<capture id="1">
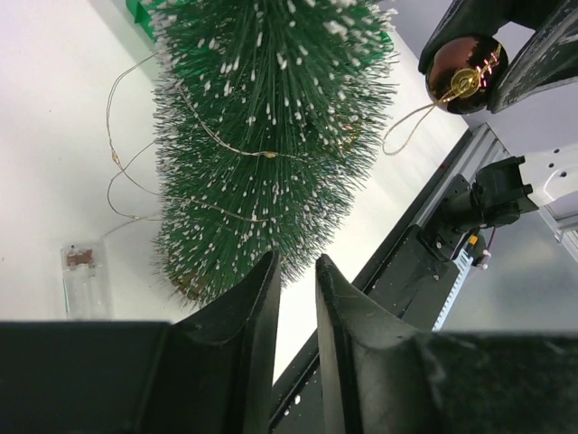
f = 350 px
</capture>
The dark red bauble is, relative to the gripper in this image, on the right.
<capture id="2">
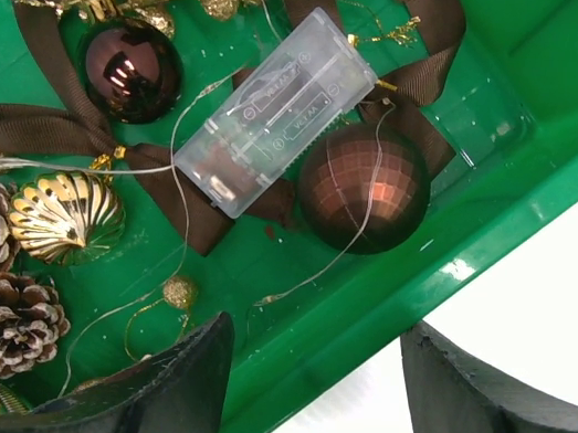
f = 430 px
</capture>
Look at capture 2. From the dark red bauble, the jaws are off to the right as seen in the photo.
